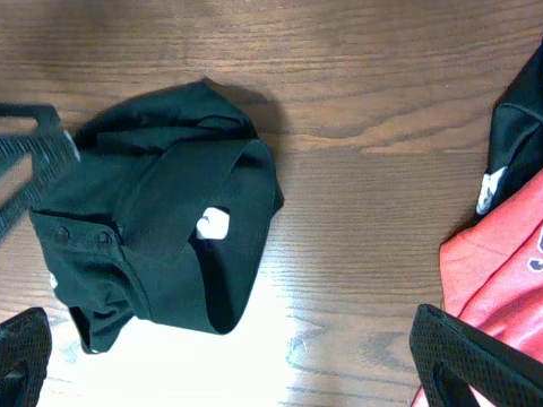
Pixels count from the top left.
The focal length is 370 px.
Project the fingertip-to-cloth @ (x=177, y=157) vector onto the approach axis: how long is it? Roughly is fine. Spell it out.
Two hundred twenty-three millimetres
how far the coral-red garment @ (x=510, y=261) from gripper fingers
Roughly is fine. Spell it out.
Three hundred fifty-three millimetres
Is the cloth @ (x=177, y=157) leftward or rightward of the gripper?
Left
